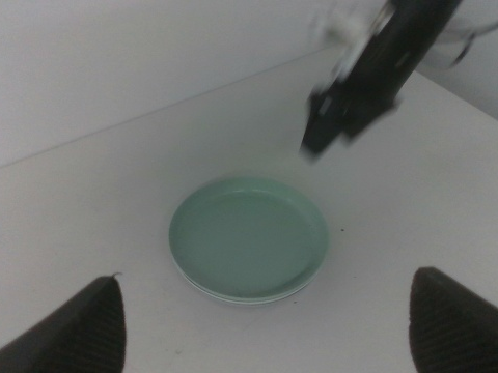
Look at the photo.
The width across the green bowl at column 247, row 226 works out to 18.6 centimeters.
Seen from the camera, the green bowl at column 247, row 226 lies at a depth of 58.1 centimeters.
